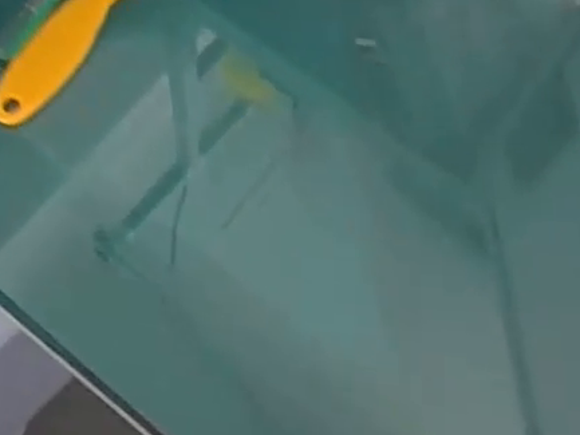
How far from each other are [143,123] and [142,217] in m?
0.17

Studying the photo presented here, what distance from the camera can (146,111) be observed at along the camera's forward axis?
1.40 m

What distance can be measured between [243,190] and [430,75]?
405 mm

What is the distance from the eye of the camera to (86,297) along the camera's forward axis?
140.1cm

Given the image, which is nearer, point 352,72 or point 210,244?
point 352,72

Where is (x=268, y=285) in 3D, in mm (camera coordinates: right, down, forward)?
(-42, 133, 1608)

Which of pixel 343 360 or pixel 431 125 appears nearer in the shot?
pixel 431 125

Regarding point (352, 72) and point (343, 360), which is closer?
point (352, 72)

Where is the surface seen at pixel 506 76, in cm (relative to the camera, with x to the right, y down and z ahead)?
(35.4, -23.0, 136.4)

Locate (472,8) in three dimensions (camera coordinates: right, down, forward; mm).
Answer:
(292, -336, 1336)

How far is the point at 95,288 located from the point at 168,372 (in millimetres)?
251

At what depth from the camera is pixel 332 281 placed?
5.314ft

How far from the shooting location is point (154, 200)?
1475mm

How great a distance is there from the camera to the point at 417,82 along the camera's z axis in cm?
142.2

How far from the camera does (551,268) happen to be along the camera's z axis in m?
0.59

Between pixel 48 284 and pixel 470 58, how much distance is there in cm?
78.3

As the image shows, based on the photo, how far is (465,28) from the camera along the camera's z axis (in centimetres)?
136.3

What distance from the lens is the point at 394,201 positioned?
1.55 meters

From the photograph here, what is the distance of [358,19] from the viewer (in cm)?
134.9

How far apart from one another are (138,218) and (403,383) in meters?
0.61

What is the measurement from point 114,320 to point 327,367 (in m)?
0.45
